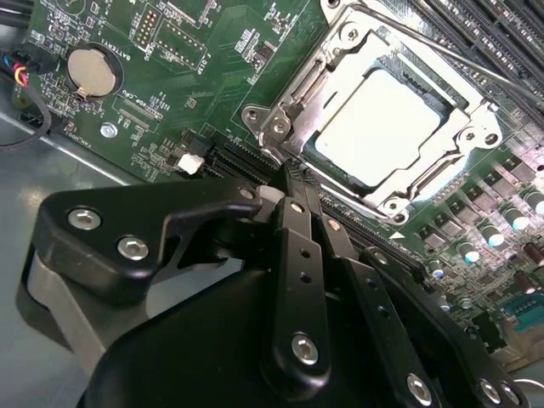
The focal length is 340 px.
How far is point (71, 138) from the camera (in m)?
0.17
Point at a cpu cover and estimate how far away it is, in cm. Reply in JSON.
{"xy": [373, 111], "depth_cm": 14.0}
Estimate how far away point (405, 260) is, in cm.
18.9
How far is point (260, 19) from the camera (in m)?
0.13
